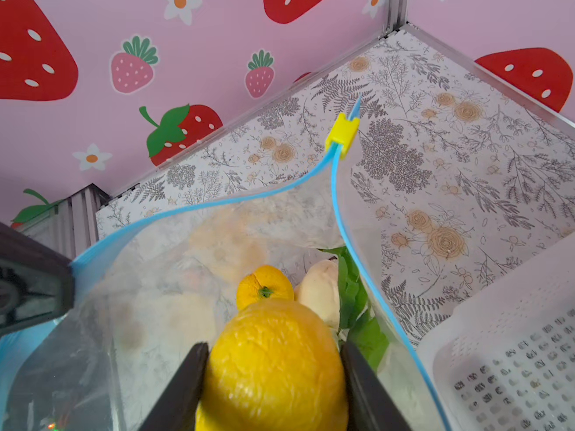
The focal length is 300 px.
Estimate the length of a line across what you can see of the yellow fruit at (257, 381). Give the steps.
Physical span ≈ 3.7 cm
Endpoints: (204, 381), (344, 381)
Span in the image = 344 - 204 = 140 px
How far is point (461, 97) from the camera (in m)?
0.492
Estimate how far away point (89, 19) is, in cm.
41.8
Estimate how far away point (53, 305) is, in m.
0.097
